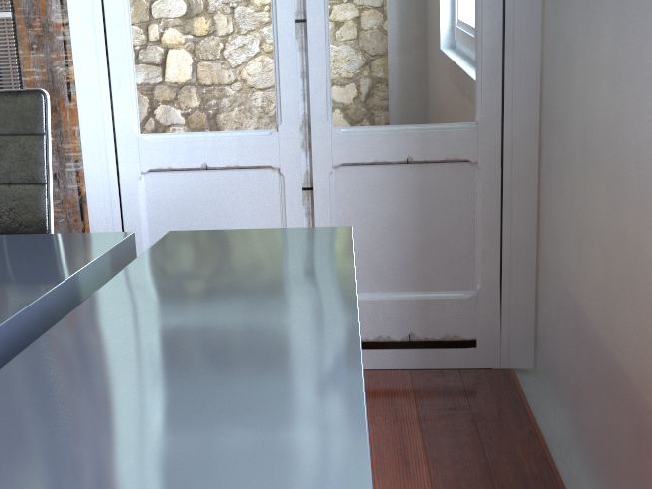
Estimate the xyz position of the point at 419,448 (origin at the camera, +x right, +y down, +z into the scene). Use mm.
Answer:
(228, 503, 2264)

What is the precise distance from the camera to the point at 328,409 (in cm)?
112

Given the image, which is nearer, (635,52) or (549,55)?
(635,52)

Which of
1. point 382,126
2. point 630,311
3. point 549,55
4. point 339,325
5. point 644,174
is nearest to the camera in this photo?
point 339,325

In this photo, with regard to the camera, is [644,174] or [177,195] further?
[177,195]

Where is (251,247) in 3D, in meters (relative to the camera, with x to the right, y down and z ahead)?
(-0.15, 0.01, 1.71)

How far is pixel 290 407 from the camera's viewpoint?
1.13 meters

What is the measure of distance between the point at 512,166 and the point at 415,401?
0.70m

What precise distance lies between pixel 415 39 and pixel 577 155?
22.1 inches

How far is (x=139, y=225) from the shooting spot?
253cm

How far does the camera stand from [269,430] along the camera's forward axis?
1.07 metres

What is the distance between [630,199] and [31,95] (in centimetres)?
138

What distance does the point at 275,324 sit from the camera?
136 cm

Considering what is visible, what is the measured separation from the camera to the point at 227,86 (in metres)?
2.41

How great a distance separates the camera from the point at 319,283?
152cm

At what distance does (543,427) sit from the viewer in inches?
93.7

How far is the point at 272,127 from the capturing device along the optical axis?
2.45 metres

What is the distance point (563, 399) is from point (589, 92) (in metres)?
0.83

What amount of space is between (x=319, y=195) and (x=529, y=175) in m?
0.58

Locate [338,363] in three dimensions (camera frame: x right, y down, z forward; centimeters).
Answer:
(2, 16, 124)

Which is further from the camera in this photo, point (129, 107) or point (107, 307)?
point (129, 107)

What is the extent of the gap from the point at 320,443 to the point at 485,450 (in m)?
1.30

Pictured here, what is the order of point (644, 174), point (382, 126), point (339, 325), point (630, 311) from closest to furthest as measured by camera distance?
point (339, 325)
point (644, 174)
point (630, 311)
point (382, 126)
